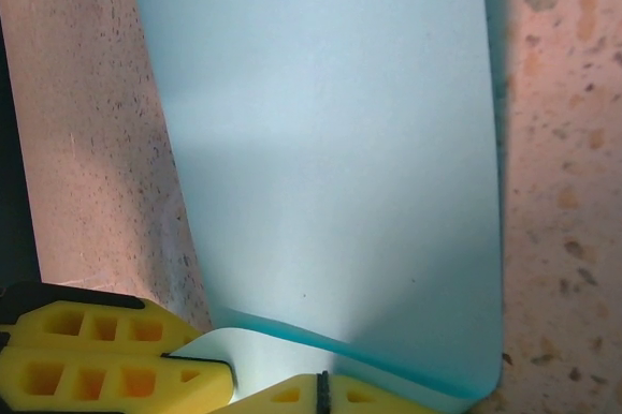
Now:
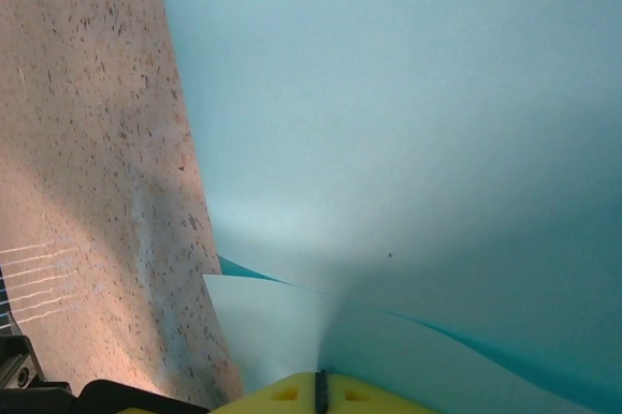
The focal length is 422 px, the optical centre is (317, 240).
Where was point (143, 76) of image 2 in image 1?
[155, 148]
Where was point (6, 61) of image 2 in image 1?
[62, 127]
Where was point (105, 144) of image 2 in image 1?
[129, 197]
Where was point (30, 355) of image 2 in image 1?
moved
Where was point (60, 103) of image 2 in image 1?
[98, 163]
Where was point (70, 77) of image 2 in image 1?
[106, 144]
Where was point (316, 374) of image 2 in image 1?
on the gripper
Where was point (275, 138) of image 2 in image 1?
[233, 200]
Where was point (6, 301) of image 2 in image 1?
hidden
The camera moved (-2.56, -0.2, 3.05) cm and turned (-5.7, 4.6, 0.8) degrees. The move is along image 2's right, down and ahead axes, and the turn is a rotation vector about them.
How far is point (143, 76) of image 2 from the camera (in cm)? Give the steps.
Match in image 1: (155, 148)
Lens distortion: small
Corrected for the turn = (155, 148) rotated by (5.7, -4.6, -0.8) degrees = (108, 101)
Shift in x = 108 - 143 = -35 px
Pixels from centre = 108 - 317 = -209 px
Depth = (focal length · move right - pixels from centre · move ahead) / shift = (422 · (-2.56) - (-209) · 3.05) / (-35) = (-1080.32 - (-637.45)) / (-35) = -442.87 / (-35) = 12.7 cm
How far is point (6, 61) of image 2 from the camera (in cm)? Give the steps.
Match in image 1: (62, 127)
Lens distortion: small
Corrected for the turn = (62, 127) rotated by (5.7, -4.6, -0.8) degrees = (2, 77)
Shift in y = 77 - 61 = 16 px
Pixels from centre = 77 - 240 = -163 px
Depth = (focal length · move down - pixels from centre · move ahead) / shift = (422 · (-0.2) - (-163) · 3.05) / 16 = (-84.4 - (-497.15)) / 16 = 412.75 / 16 = 25.8 cm
